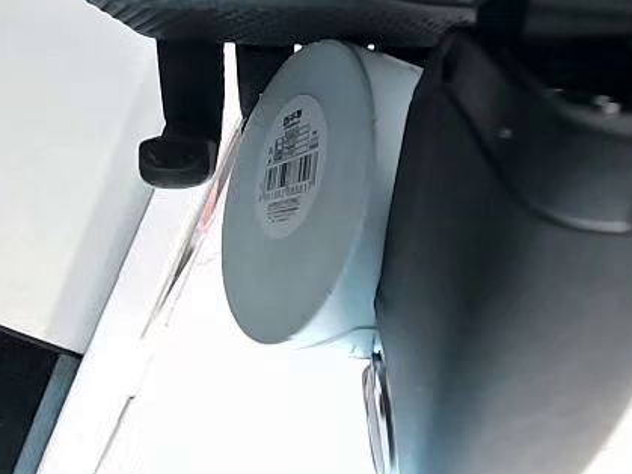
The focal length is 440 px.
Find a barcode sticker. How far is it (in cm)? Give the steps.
Location: (296, 147)
Endpoints: (277, 238), (307, 96)
Size in the image = √((307 - 277)² + (238 - 96)²) = 145 px
Real size ≈ 3.2 cm
Depth = focal length · real size / size in the image = 440 · 3.2 / 145 = 9.7 cm
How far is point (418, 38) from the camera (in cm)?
9.9
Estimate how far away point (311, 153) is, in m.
0.090
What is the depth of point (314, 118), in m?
0.092
